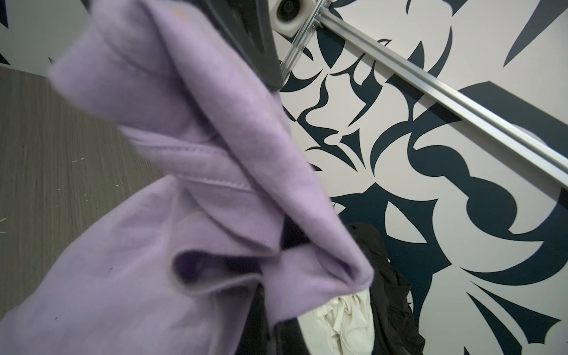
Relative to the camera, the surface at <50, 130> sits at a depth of 12.6 inches.
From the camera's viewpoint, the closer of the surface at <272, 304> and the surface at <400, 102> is the surface at <272, 304>.
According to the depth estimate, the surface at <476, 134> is 16.1 inches from the camera.
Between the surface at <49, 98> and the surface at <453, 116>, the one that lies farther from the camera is the surface at <453, 116>.
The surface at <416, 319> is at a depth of 18.9 inches.
